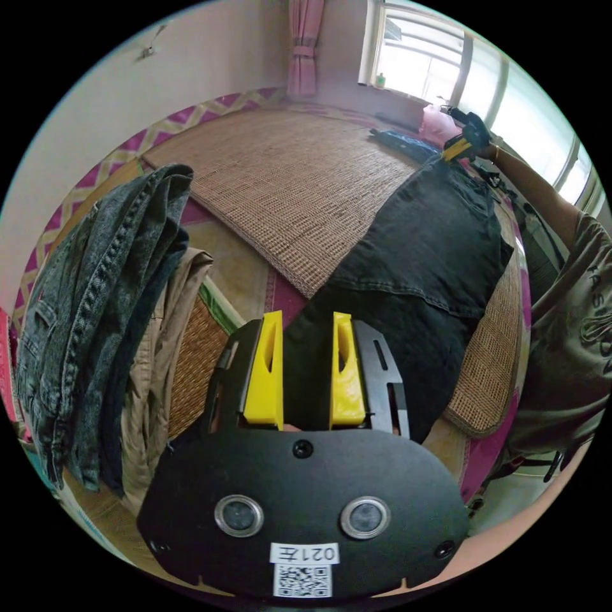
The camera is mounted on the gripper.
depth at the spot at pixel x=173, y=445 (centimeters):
14
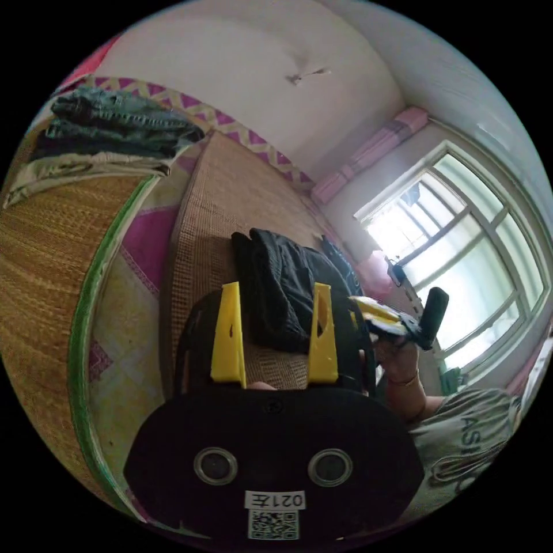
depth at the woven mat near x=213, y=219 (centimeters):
36
